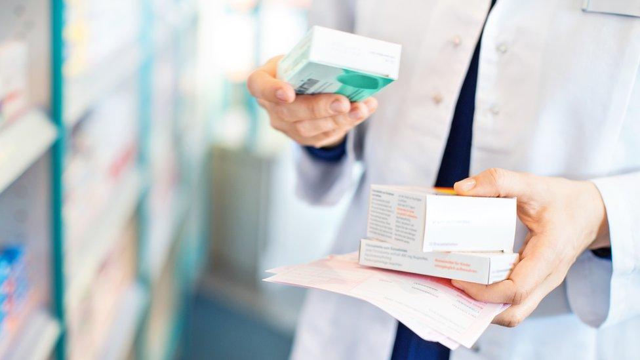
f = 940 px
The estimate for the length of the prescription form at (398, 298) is 0.15 m.
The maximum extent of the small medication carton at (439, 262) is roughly 0.11 m.
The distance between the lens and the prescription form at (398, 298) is 0.63 m.
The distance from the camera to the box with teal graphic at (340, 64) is 0.61 m.
